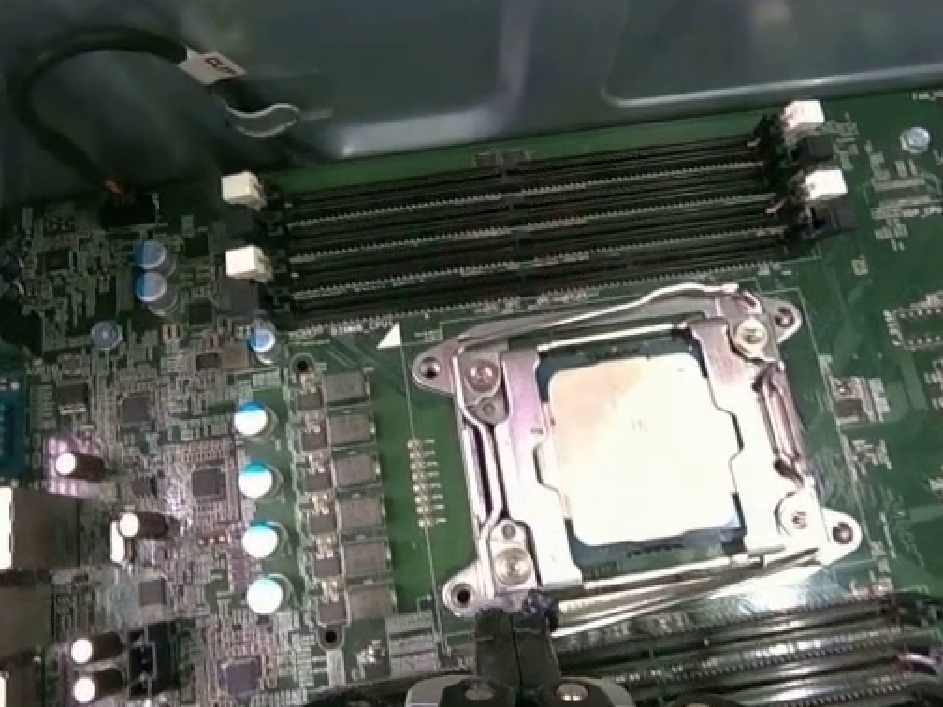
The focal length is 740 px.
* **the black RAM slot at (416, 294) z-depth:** 196 mm
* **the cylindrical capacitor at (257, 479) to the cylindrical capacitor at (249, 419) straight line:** 15 mm
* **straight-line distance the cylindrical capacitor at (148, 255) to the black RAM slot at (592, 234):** 117 mm
